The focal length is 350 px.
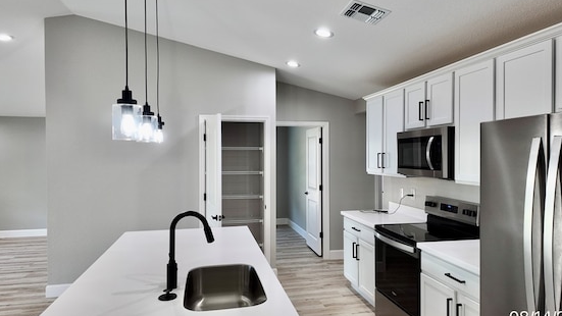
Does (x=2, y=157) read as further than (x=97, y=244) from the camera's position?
Yes

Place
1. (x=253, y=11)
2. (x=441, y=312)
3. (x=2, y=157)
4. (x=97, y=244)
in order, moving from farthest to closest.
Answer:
(x=2, y=157)
(x=97, y=244)
(x=253, y=11)
(x=441, y=312)

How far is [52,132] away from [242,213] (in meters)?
2.47

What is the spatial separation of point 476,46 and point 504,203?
1.63 metres

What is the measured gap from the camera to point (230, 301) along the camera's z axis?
6.57 ft

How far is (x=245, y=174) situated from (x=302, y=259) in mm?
1548

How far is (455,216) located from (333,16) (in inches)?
74.5

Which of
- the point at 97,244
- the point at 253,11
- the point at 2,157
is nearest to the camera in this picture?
the point at 253,11

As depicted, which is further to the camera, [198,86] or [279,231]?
[279,231]

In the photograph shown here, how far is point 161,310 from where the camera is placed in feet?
4.79

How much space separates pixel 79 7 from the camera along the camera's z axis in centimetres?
372

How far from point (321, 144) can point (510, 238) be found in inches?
148

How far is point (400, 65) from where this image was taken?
3.42m

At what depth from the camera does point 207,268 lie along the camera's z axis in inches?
79.8

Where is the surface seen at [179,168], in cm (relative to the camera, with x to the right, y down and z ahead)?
(-120, 13, 419)

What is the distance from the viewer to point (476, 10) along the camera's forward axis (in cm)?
219

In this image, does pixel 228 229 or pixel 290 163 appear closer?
pixel 228 229

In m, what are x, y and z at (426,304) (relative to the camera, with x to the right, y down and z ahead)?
(1.03, 1.03, 2.44)

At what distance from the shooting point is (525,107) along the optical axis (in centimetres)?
199

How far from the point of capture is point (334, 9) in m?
2.56

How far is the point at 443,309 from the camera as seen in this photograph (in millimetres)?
2256

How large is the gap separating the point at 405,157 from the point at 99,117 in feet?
10.9

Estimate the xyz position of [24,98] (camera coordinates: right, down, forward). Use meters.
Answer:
(-4.21, -0.98, 5.93)
